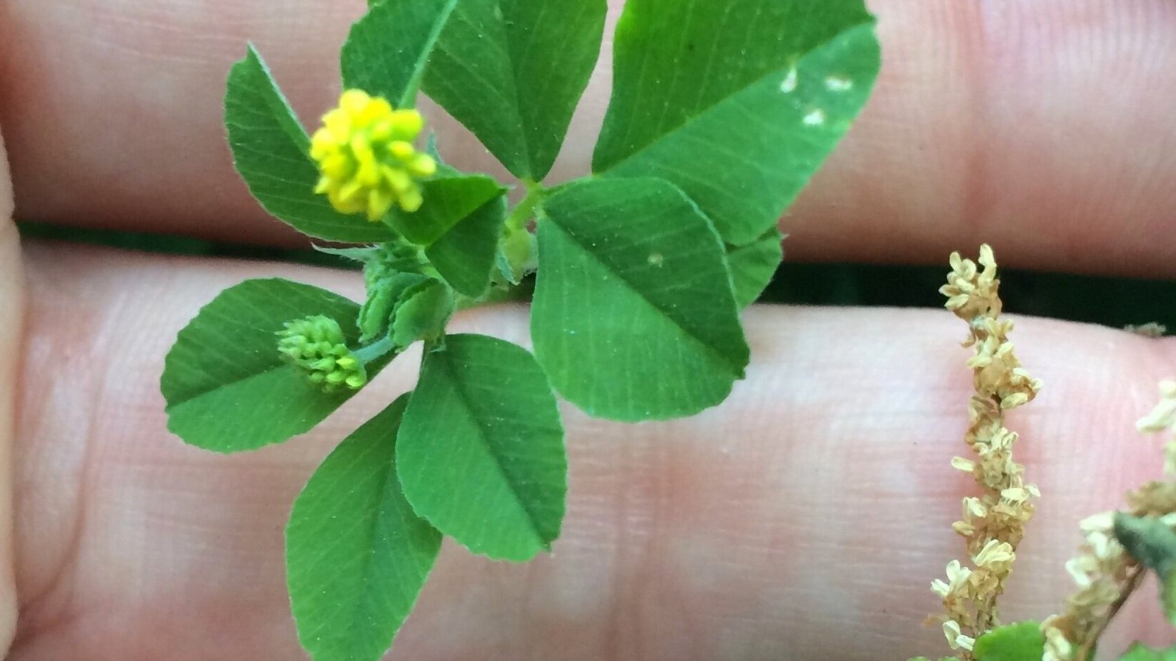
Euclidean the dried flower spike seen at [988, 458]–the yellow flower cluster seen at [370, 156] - 0.042 meters
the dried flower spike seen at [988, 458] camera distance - 0.099 meters
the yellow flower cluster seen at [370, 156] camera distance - 0.073 meters
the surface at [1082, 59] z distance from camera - 0.110 meters
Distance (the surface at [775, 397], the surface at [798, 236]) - 0.012 meters
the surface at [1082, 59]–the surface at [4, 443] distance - 0.066 meters
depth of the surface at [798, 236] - 0.115 meters
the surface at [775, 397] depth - 0.108 meters
